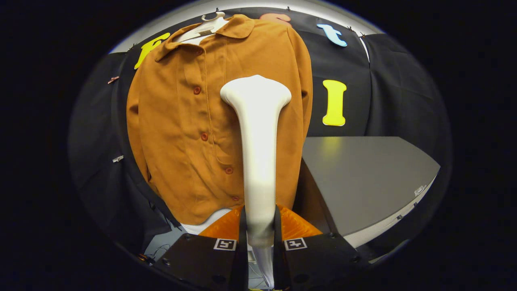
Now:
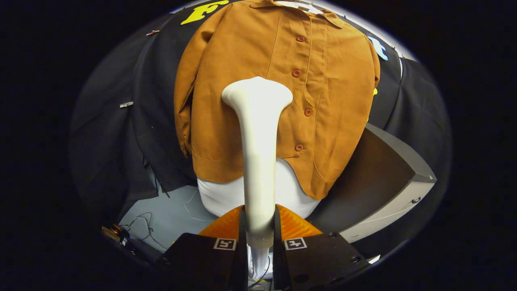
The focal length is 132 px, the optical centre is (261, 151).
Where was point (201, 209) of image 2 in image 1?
hidden
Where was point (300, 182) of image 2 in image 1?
hidden
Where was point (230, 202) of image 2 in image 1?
hidden
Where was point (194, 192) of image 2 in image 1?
hidden
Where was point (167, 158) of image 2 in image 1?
hidden
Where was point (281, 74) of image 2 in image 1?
[192, 142]
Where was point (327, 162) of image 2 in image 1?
hidden
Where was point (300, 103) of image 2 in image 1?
[217, 164]
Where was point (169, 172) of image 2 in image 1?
hidden
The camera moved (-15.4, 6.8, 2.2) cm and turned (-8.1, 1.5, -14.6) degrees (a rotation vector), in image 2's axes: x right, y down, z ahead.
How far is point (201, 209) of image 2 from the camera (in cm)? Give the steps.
Same point in image 1: hidden, so can't triangulate
Depth ≈ 106.1 cm
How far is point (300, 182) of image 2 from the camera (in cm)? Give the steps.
Same point in image 1: hidden, so can't triangulate
Depth ≈ 26.9 cm
